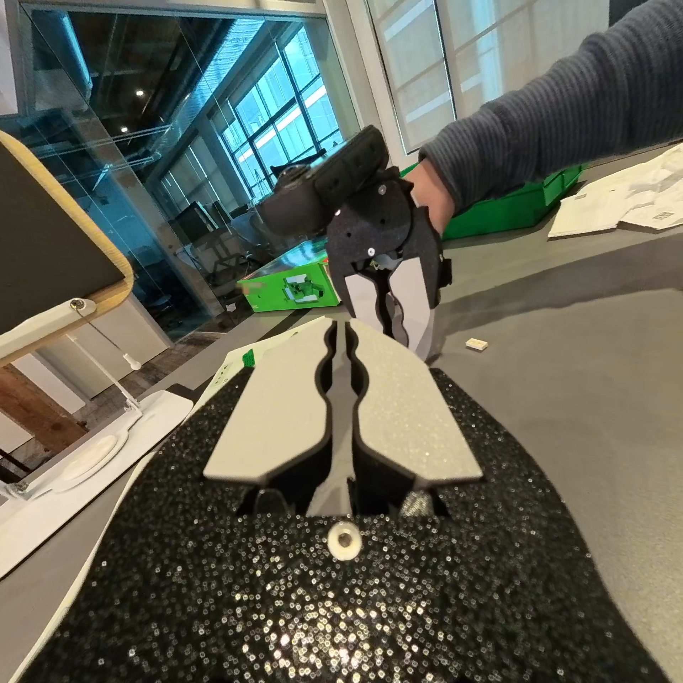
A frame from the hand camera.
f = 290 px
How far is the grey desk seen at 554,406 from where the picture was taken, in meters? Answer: 0.177
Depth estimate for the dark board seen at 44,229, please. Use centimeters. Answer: 31.9
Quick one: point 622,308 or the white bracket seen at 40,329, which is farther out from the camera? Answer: white bracket seen at 40,329
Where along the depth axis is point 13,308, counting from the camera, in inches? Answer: 11.5
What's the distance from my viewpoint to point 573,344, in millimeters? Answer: 211
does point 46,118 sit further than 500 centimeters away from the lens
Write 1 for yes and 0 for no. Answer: 0
